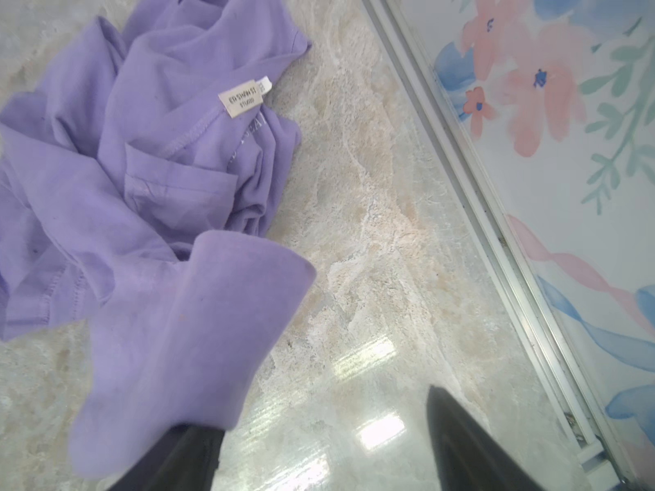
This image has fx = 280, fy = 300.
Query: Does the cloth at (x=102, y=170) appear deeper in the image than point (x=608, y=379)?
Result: no
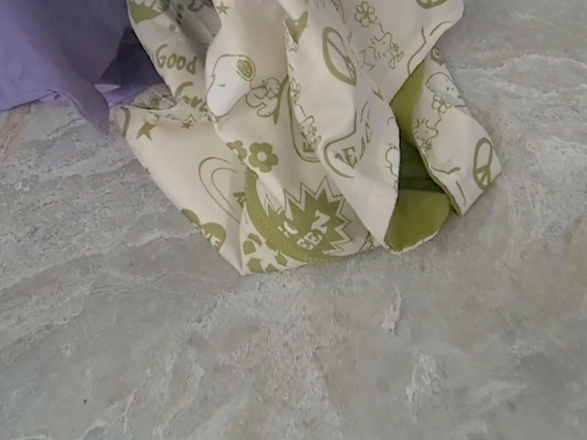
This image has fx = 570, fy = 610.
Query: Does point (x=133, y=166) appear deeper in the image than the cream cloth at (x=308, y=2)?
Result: yes
